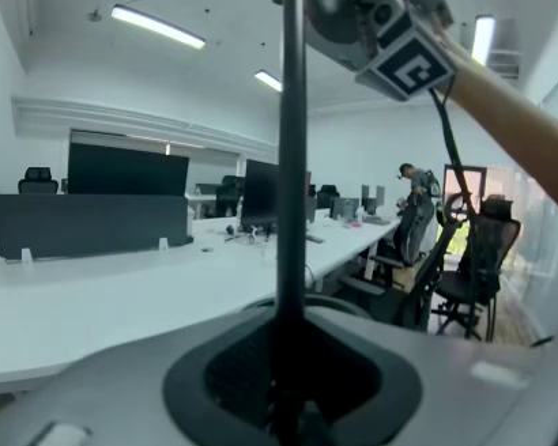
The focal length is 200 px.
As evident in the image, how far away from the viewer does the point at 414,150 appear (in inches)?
140.82

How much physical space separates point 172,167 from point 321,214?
1.992m

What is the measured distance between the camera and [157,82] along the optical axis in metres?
3.169

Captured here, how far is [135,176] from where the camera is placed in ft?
3.066

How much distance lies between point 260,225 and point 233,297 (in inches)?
27.48

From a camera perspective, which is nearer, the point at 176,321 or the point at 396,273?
the point at 176,321

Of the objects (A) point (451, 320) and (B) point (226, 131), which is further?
(B) point (226, 131)

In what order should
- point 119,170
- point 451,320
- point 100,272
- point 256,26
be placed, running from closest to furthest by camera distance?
1. point 100,272
2. point 119,170
3. point 451,320
4. point 256,26

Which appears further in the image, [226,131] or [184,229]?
[226,131]

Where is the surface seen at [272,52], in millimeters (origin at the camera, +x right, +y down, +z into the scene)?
(-124, -3156, 3105)

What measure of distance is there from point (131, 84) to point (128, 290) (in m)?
4.236

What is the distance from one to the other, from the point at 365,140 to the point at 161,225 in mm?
4579

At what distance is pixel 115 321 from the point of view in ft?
1.320

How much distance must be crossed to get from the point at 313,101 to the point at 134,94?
4.114 meters

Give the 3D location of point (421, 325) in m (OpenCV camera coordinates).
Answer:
(0.774, 0.572, 0.930)

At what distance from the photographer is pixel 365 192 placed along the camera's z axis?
3.565 meters

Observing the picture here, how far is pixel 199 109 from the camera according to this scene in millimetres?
3961

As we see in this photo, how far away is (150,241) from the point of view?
900 millimetres

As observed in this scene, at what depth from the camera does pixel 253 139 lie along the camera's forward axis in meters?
4.931

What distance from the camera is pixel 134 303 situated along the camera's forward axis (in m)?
0.491

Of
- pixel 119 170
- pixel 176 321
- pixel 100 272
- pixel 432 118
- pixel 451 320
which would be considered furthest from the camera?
pixel 432 118

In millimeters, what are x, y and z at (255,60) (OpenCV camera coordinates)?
(-479, -3187, 3351)

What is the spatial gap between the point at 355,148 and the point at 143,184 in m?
4.499
